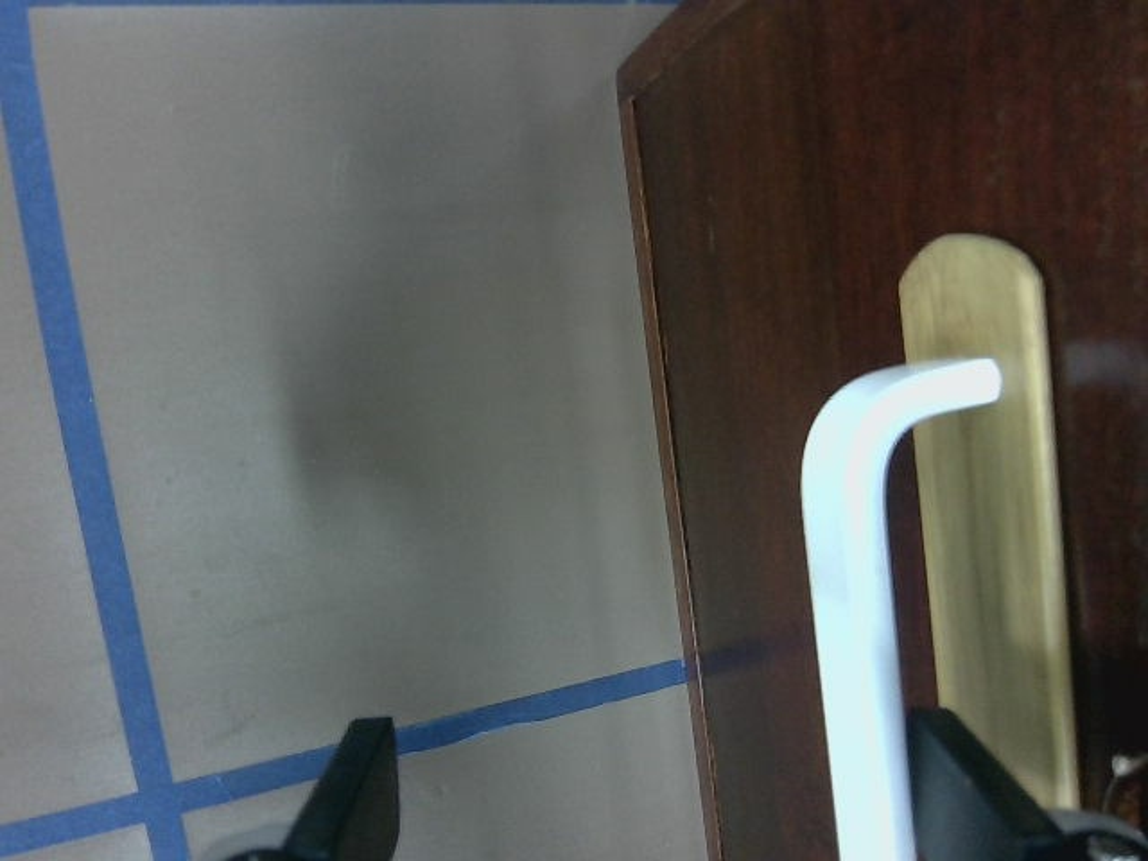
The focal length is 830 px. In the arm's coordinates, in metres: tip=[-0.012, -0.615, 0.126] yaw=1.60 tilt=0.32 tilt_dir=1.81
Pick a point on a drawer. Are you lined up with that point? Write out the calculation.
Drawer: pixel (772, 269)
Where the gripper would land: (502, 588)
Gap right in the image ≈ 0.050 m
Gap up in the image ≈ 0.096 m
Image right, in the arm's axes = (cos(yaw), sin(yaw)) = (cos(1.60), sin(1.60)) = (-0.029, 1.000)
Image up, in the arm's axes = (-sin(yaw), cos(yaw)) = (-1.000, -0.029)
Move = gap right * image right + gap up * image up = 0.050 * (-0.029, 1.000) + 0.096 * (-1.000, -0.029) = (-0.097, 0.047) m
New position = tip + move = (-0.012, -0.615) + (-0.097, 0.047) = (-0.109, -0.568) m
Distance to move = sqrt((-0.097)^2 + 0.047^2) = 0.108 m
Lined up (within 0.02 m)? 0.108 >= 0.02, so no
